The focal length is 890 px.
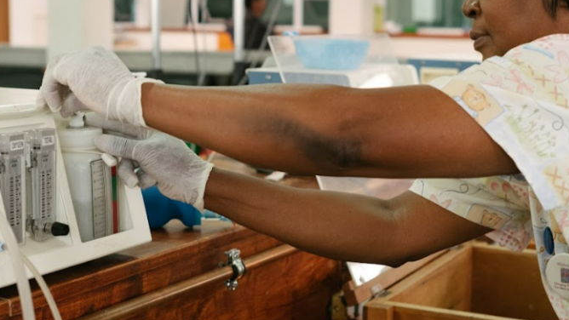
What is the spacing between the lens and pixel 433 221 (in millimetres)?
1188

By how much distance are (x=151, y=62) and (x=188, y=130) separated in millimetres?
4303

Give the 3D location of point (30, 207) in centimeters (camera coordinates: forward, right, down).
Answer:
(96, -27, 5)

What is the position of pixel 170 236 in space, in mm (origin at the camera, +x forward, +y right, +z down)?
(1228, -155, 105)

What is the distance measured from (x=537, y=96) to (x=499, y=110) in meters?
0.04

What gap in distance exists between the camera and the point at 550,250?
1.09m

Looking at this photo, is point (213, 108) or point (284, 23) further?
point (284, 23)

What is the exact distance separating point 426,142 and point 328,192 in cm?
38

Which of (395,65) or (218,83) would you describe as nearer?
(395,65)

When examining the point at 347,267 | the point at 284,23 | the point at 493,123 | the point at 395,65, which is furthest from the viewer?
the point at 284,23

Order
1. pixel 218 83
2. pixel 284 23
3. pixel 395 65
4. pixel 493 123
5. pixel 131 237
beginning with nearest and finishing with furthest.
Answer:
pixel 493 123 < pixel 131 237 < pixel 395 65 < pixel 218 83 < pixel 284 23

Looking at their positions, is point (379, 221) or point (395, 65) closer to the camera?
point (379, 221)

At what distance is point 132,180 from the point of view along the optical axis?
1058 mm

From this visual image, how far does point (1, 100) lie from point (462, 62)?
179cm

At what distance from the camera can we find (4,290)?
3.11ft

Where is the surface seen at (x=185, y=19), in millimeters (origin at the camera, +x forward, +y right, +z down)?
(9000, -997, -1422)

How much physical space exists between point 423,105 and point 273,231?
370 mm

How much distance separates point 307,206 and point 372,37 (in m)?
1.15

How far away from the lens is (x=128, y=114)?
2.98 feet

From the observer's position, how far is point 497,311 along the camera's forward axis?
5.92ft

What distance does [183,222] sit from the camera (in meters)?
1.27

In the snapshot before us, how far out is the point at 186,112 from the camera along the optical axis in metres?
0.89

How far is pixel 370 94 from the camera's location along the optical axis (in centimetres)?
86
